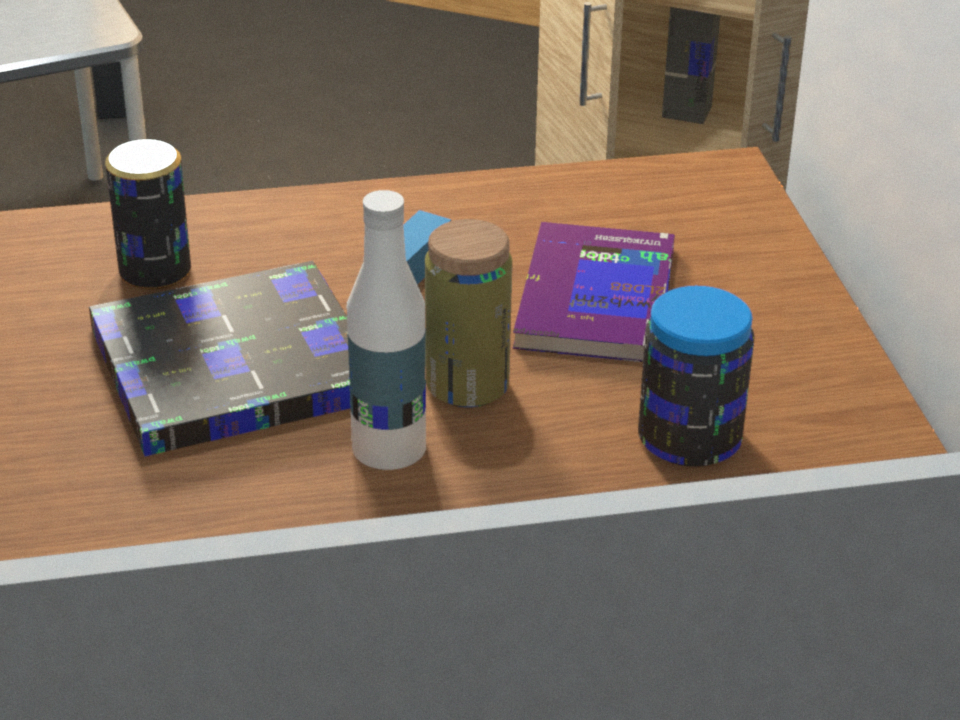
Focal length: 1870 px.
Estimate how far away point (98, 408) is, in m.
1.55
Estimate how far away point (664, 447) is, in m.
1.48
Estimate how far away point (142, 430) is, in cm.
148.3
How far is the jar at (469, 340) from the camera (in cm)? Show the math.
Physical size: about 15.6 cm
Edge pixels: (469, 219), (469, 406)
Size in pixels = 406 - 219 = 187 px
Distance = focal length * physical size / size in pixels = 1870 * 15.6 / 187 = 156.0 cm
